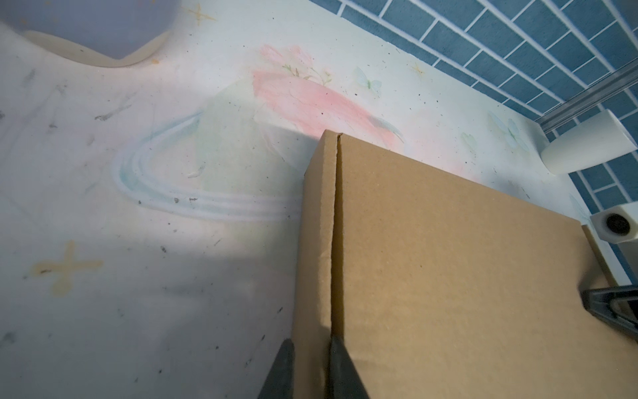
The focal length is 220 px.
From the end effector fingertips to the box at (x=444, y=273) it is 0.092 metres.
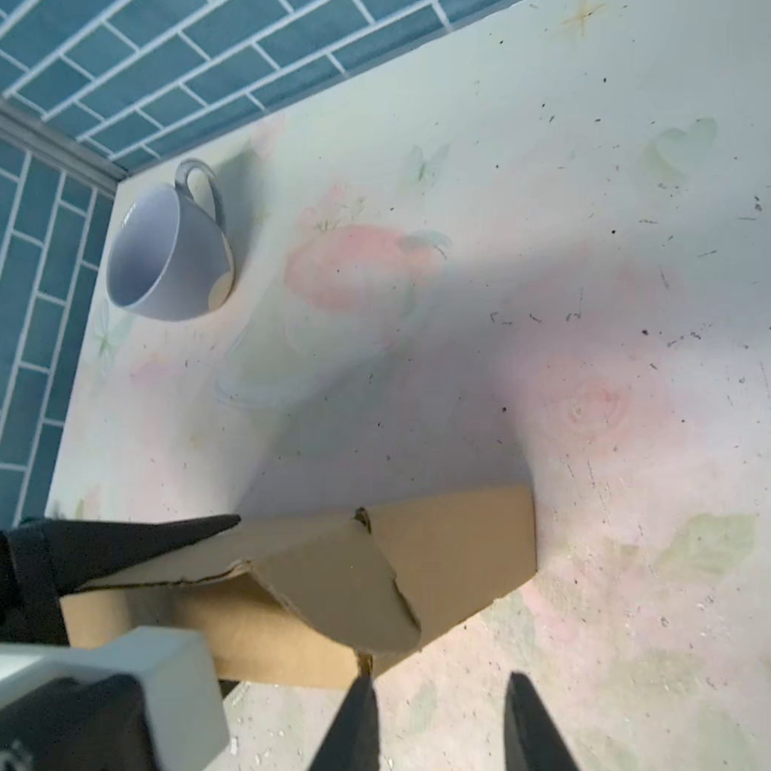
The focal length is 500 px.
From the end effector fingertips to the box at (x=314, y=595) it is 0.045 metres.
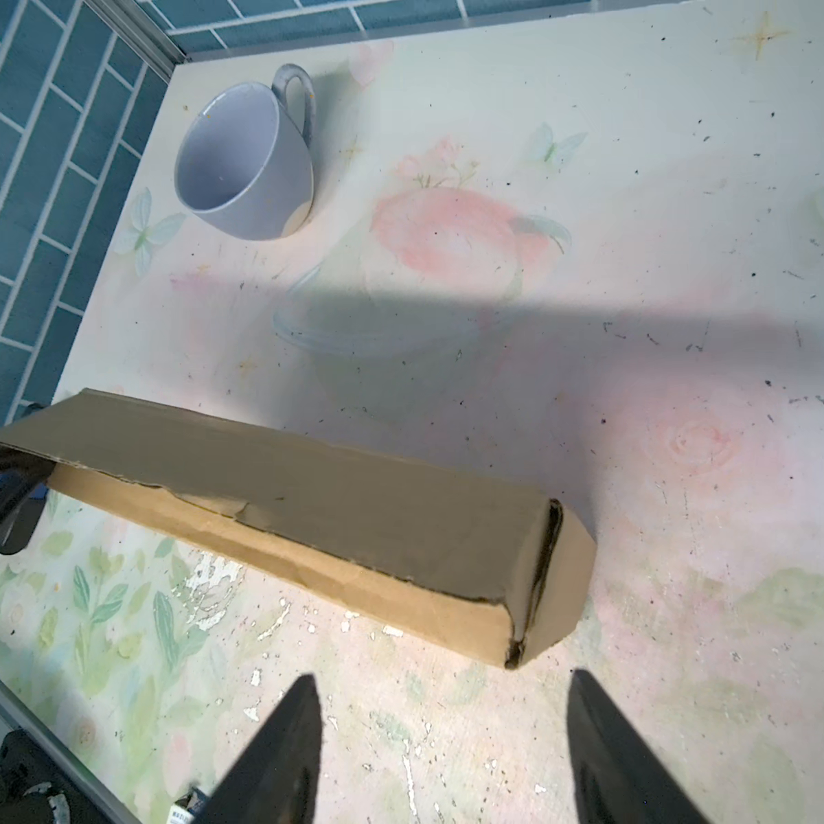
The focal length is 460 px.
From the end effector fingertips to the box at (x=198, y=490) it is 0.140 metres.
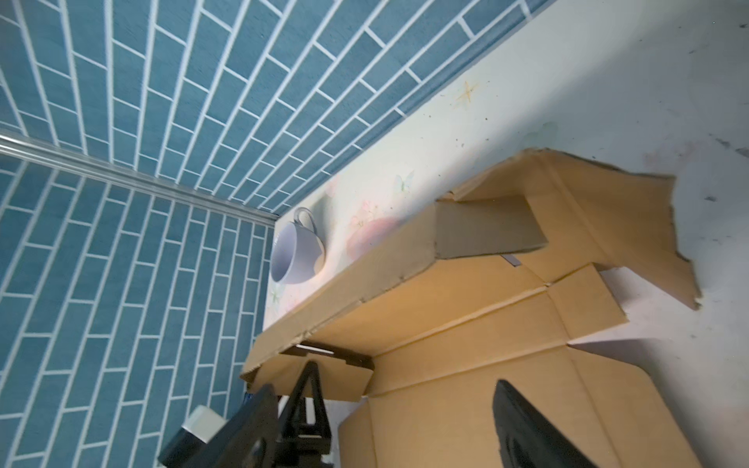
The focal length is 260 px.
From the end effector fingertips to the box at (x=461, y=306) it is 0.199 metres.
